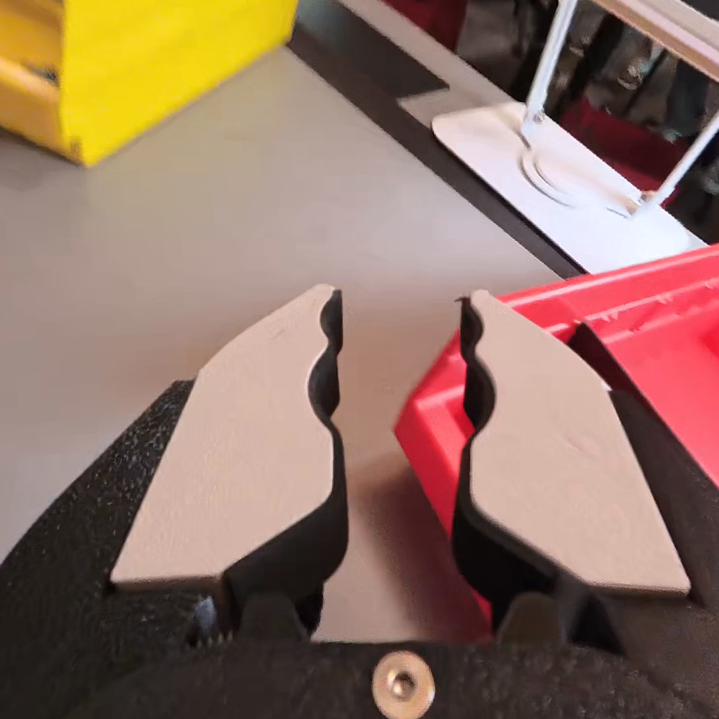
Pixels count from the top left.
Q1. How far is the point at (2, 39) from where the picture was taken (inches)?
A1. 14.2 in.

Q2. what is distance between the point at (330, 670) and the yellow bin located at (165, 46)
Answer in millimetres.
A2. 360 mm.

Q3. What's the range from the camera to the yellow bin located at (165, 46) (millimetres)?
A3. 313 mm.

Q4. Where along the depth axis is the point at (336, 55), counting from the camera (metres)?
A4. 0.479 m.

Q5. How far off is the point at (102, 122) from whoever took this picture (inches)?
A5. 11.9 in.

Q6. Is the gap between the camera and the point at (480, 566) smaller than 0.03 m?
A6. No.

